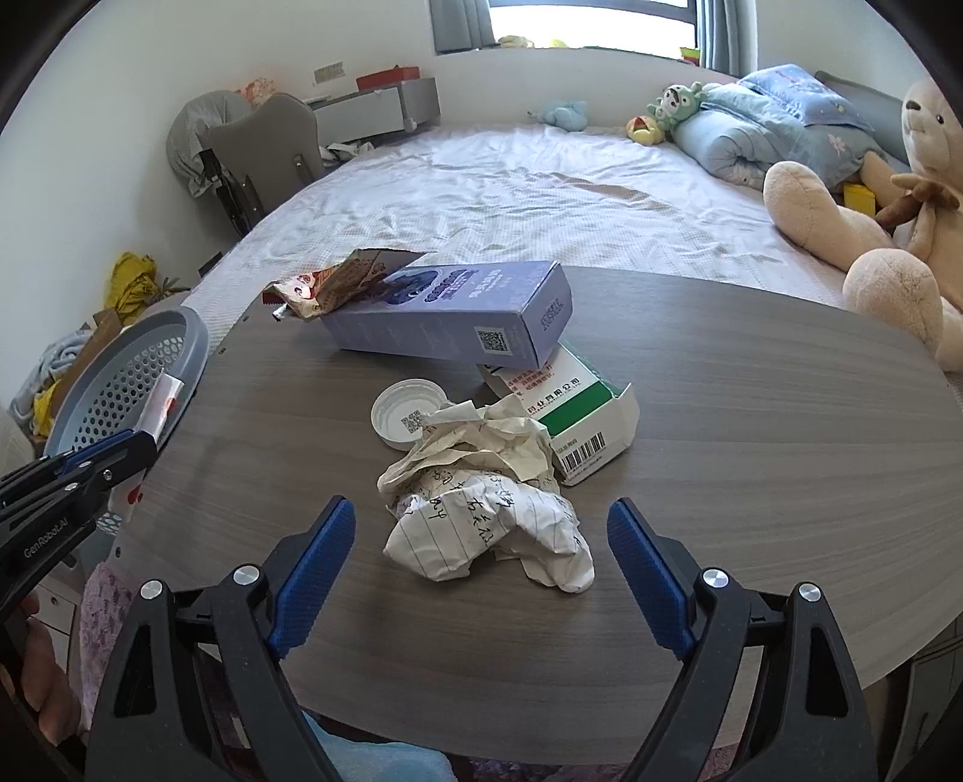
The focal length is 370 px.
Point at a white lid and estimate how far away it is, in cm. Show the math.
Position in the image: (399, 411)
Endpoints: (381, 438), (429, 381)
Apparent size = √((429 - 381)² + (438 - 381)²) = 75 px
Actual size ≈ 4.0 cm
Depth = focal length × actual size / apparent size = 370 × 4.0 / 75 = 19.7 cm
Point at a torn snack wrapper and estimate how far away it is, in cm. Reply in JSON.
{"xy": [342, 278], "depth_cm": 17.9}
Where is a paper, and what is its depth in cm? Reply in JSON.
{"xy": [476, 487], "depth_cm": 12.4}
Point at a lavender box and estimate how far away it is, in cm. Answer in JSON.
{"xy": [473, 313], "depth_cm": 15.0}
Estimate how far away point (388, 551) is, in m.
0.114
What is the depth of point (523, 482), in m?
0.140
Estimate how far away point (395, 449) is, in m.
0.184
